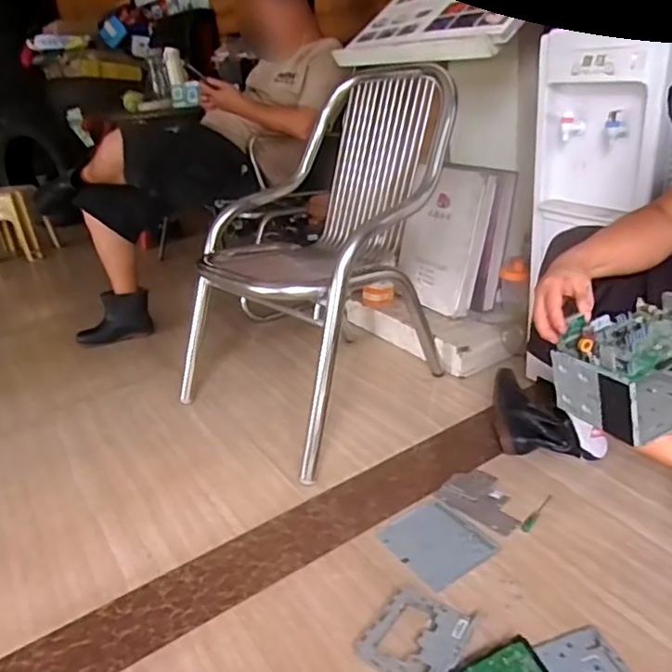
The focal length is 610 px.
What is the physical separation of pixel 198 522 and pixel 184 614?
220mm

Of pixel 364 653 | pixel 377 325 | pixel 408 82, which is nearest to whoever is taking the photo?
pixel 364 653

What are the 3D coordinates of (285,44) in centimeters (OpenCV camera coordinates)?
(-16.9, -97.7, 203.2)

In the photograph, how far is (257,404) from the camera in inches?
60.44

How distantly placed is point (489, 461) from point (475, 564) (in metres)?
0.275

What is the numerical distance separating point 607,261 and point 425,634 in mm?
635

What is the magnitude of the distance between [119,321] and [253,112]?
82.4 cm

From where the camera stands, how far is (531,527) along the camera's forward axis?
1096 mm

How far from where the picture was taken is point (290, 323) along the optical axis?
2016 mm

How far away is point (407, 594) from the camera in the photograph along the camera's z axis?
0.963 meters

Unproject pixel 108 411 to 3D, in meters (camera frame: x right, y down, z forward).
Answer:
(-0.606, 0.201, 1.616)

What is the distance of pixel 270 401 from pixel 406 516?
20.01 inches

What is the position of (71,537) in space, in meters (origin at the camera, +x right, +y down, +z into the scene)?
(-0.526, 0.400, 1.204)

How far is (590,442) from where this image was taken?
1.233 meters

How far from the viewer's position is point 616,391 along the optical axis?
776mm

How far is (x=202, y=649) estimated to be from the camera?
0.944 m

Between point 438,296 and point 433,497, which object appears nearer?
point 433,497

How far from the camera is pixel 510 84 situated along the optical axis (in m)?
1.536

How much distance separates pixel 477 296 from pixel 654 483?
703mm

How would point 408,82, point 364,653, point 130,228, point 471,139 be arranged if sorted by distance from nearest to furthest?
1. point 364,653
2. point 408,82
3. point 471,139
4. point 130,228

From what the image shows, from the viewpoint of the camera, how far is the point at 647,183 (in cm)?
112.5

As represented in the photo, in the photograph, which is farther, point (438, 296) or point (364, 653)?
point (438, 296)

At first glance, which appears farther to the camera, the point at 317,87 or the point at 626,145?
the point at 317,87
